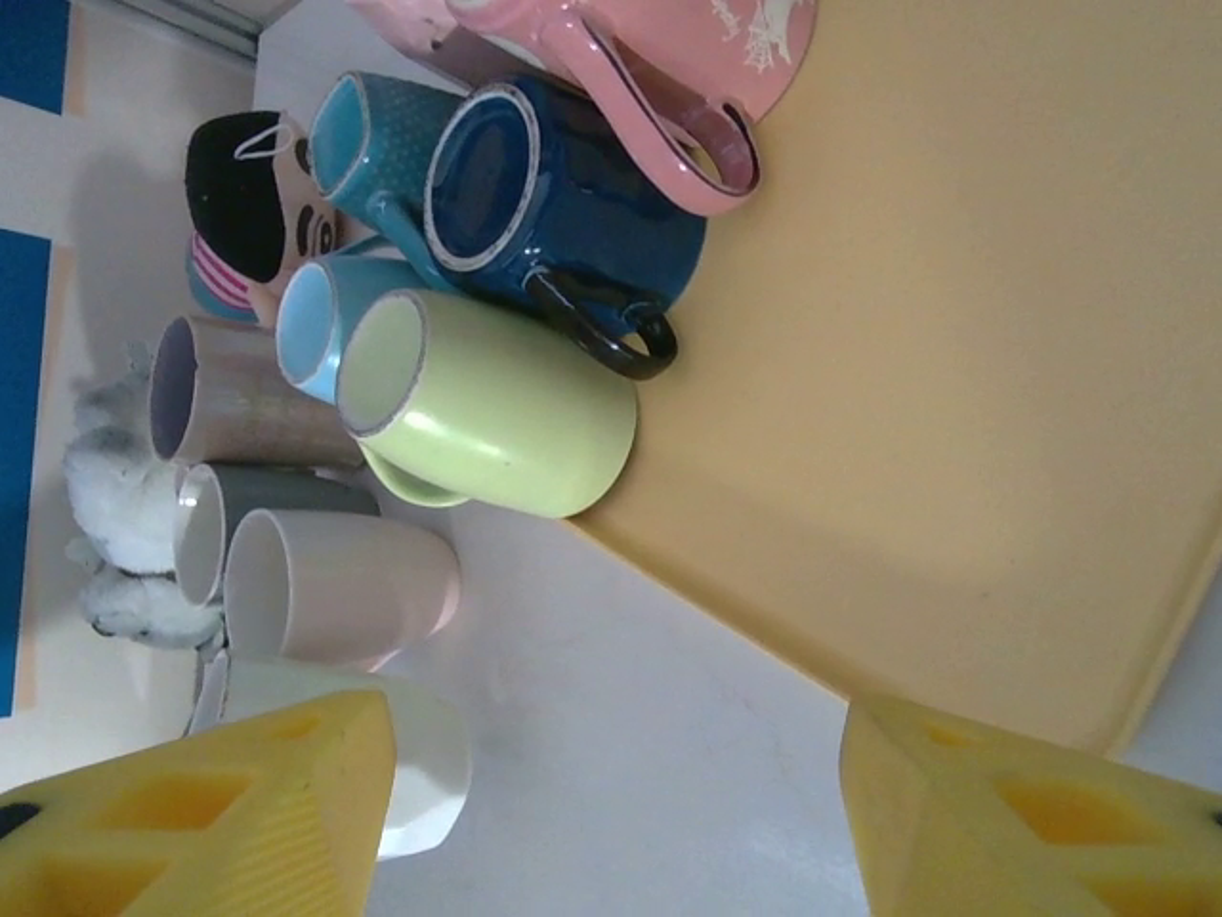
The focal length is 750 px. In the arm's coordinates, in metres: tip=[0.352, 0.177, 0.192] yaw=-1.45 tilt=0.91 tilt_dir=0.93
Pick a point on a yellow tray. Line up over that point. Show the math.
Yellow tray: pixel (927, 463)
Going straight down, the gripper lands at: (1017, 620)
Error right in the picture ≈ -0.025 m
Error up in the picture ≈ 0.048 m
Picture right, in the arm's axes = (cos(yaw), sin(yaw)) = (cos(-1.45), sin(-1.45)) = (0.121, -0.993)
Picture up, in the arm's axes = (-sin(yaw), cos(yaw)) = (0.993, 0.121)
Move = error right × picture right + error up × picture up = -0.025 × (0.121, -0.993) + 0.048 × (0.993, 0.121) = (0.045, 0.031) m
Target = tip + move = (0.352, 0.177) + (0.045, 0.031) = (0.397, 0.208) m
Distance to move = √(0.045² + 0.031²) = 0.055 m
Already lined up (within 0.02 m)? 0.055 ≥ 0.02, so no
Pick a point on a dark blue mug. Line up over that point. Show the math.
Dark blue mug: pixel (545, 220)
Going straight down, the gripper lands at: (1017, 620)
Error right in the picture ≈ -0.125 m
Error up in the picture ≈ 0.134 m
Picture right, in the arm's axes = (cos(yaw), sin(yaw)) = (cos(-1.45), sin(-1.45)) = (0.121, -0.993)
Picture up, in the arm's axes = (-sin(yaw), cos(yaw)) = (0.993, 0.121)
Move = error right × picture right + error up × picture up = -0.125 × (0.121, -0.993) + 0.134 × (0.993, 0.121) = (0.118, 0.140) m
Target = tip + move = (0.352, 0.177) + (0.118, 0.140) = (0.470, 0.317) m
Distance to move = √(0.118² + 0.140²) = 0.183 m
Already lined up (within 0.02 m)? 0.183 ≥ 0.02, so no
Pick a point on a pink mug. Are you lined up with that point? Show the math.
Pink mug: pixel (676, 71)
Going straight down, the gripper lands at: (1017, 620)
Error right in the picture ≈ -0.085 m
Error up in the picture ≈ 0.184 m
Picture right, in the arm's axes = (cos(yaw), sin(yaw)) = (cos(-1.45), sin(-1.45)) = (0.121, -0.993)
Picture up, in the arm's axes = (-sin(yaw), cos(yaw)) = (0.993, 0.121)
Move = error right × picture right + error up × picture up = -0.085 × (0.121, -0.993) + 0.184 × (0.993, 0.121) = (0.172, 0.107) m
Target = tip + move = (0.352, 0.177) + (0.172, 0.107) = (0.524, 0.284) m
Distance to move = √(0.172² + 0.107²) = 0.203 m
Lined up (within 0.02 m)? 0.203 ≥ 0.02, so no
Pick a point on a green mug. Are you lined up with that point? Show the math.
Green mug: pixel (464, 400)
Going straight down, the gripper lands at: (1017, 620)
Error right in the picture ≈ -0.154 m
Error up in the picture ≈ 0.072 m
Picture right, in the arm's axes = (cos(yaw), sin(yaw)) = (cos(-1.45), sin(-1.45)) = (0.121, -0.993)
Picture up, in the arm's axes = (-sin(yaw), cos(yaw)) = (0.993, 0.121)
Move = error right × picture right + error up × picture up = -0.154 × (0.121, -0.993) + 0.072 × (0.993, 0.121) = (0.053, 0.162) m
Target = tip + move = (0.352, 0.177) + (0.053, 0.162) = (0.405, 0.339) m
Distance to move = √(0.053² + 0.162²) = 0.170 m
Lined up (within 0.02 m)? 0.170 ≥ 0.02, so no
